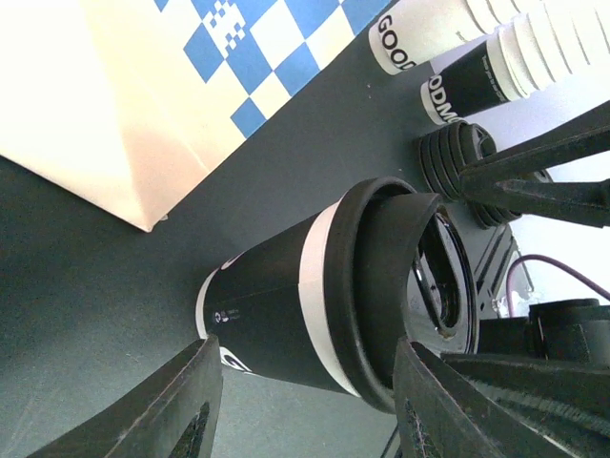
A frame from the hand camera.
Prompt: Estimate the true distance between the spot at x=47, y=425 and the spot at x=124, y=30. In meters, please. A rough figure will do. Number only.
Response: 0.15

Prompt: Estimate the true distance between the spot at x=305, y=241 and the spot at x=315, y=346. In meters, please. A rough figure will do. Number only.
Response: 0.04

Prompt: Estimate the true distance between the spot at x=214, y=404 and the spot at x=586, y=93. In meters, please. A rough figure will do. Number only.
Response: 0.64

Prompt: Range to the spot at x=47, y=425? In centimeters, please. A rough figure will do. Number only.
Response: 14

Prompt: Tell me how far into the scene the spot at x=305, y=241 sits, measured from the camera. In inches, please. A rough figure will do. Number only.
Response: 5

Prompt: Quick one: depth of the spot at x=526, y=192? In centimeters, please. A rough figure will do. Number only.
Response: 15

